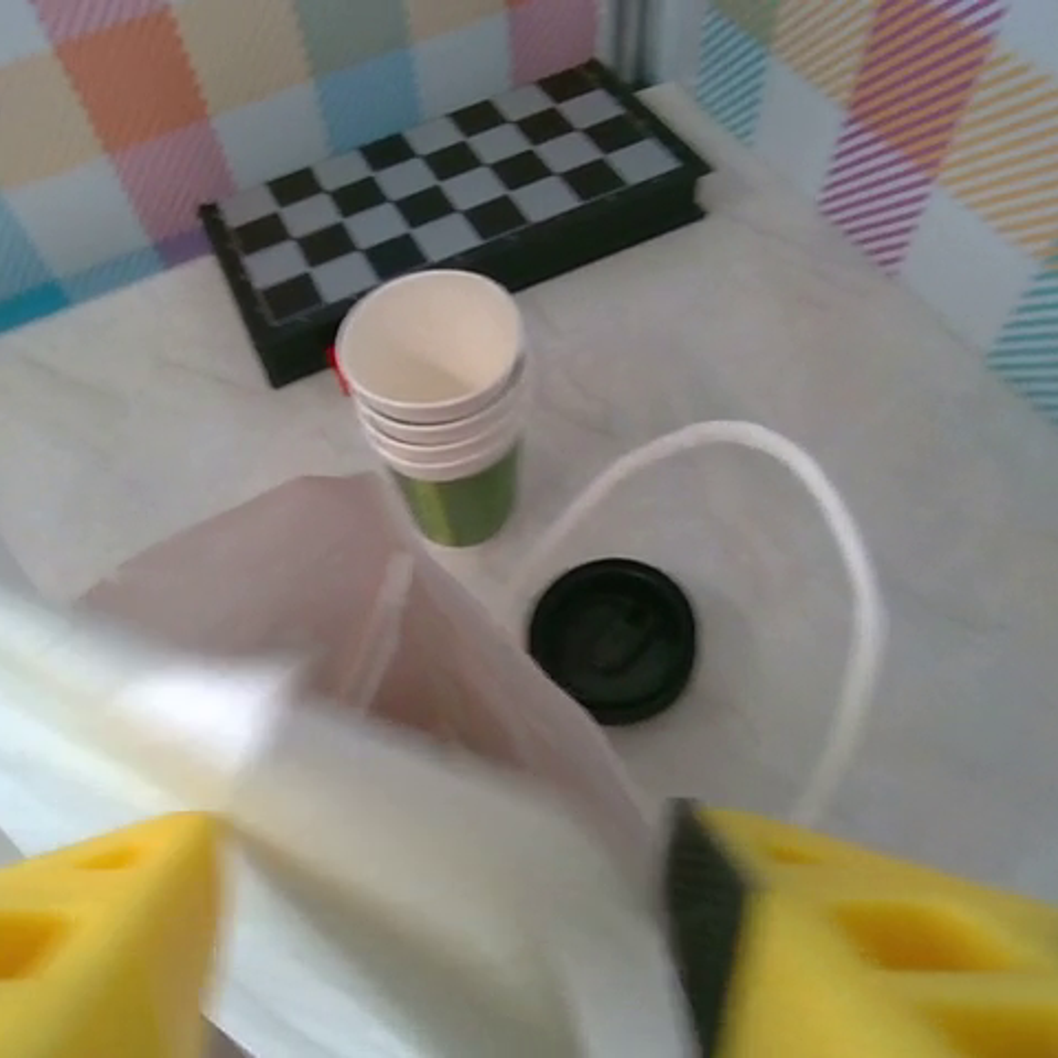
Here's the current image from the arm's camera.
1. Is the takeout coffee at <457, 415> less than 40 millimeters in width? Answer in JSON.
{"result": false}
2. Benchmarked against the checkerboard at <468, 210>, is the takeout coffee at <457, 415> farther or closer from the viewer's standpoint? Answer in JSON.
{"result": "closer"}
3. Take the checkerboard at <468, 210> as the reference point: in the frame, is the takeout coffee at <457, 415> up or down from it? Answer in JSON.
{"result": "down"}
